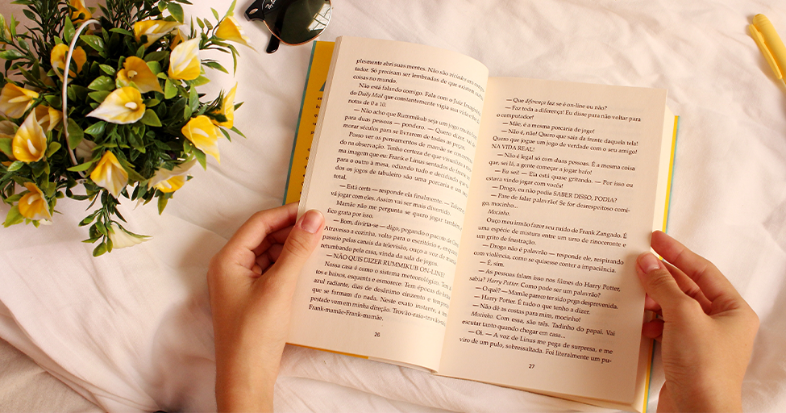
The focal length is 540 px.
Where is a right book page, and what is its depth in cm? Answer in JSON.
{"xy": [558, 239], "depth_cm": 38.2}
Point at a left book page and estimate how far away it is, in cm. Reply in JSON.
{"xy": [387, 199], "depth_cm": 36.8}
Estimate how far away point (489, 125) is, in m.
0.40
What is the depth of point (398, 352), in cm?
35.8
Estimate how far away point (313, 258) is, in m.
0.37
